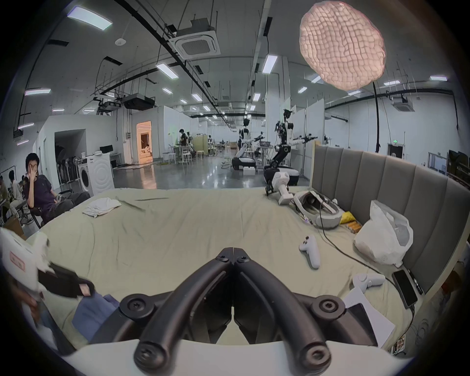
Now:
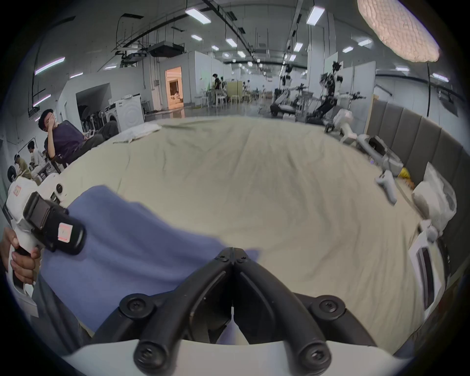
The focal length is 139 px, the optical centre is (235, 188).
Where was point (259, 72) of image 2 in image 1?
[224, 123]
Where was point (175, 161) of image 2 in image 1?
[125, 250]
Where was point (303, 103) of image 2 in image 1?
[263, 152]
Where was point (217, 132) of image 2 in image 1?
[161, 216]
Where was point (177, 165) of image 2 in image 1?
[125, 254]
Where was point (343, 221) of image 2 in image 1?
hidden
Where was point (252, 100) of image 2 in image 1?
[218, 153]
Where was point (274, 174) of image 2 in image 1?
[188, 265]
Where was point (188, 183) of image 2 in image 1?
[131, 271]
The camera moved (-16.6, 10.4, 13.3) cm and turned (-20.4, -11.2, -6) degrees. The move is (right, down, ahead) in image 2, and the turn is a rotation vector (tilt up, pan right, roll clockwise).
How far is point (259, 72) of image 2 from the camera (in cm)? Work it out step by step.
Same point in image 1: (224, 123)
Lens distortion: too large to triangulate
Depth ≈ 487.2 cm
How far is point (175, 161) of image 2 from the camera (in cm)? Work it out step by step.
Same point in image 1: (125, 250)
Lens distortion: too large to triangulate
Depth ≈ 35.2 cm
